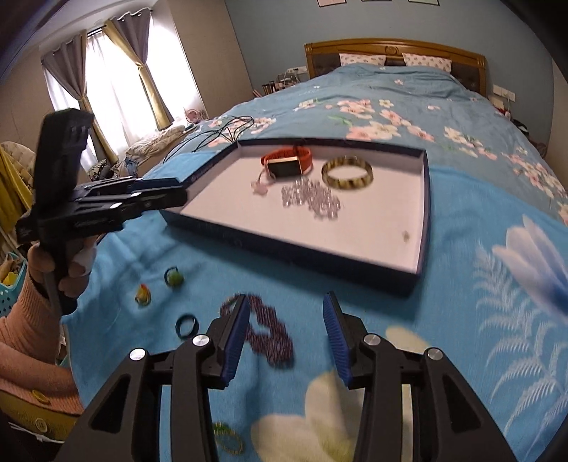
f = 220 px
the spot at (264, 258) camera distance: 191 mm.
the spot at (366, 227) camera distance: 187 mm.
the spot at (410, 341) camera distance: 115 mm.
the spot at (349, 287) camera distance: 154 mm.
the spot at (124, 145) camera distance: 1724 mm.
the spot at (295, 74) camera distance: 1937 mm.
